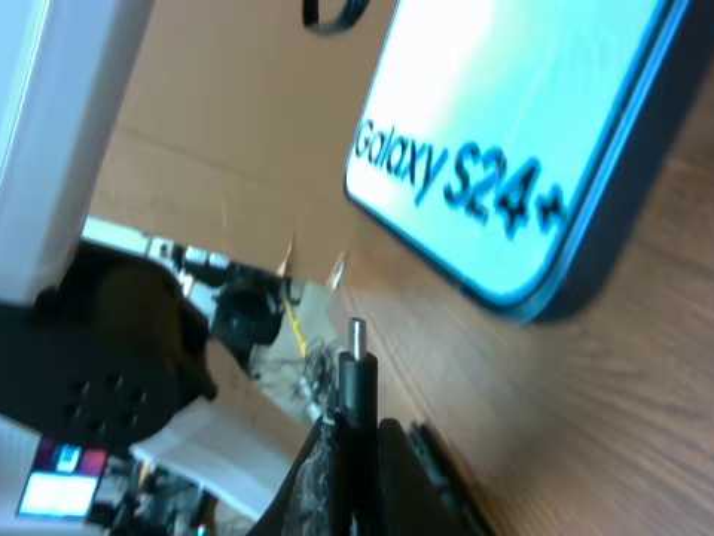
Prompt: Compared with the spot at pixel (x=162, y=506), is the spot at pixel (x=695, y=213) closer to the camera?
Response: yes

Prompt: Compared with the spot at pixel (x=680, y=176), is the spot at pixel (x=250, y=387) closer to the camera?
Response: yes

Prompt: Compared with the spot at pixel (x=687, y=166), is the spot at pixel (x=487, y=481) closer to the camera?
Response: no

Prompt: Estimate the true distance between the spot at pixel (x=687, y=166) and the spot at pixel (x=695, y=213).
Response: They're about 42 mm apart.

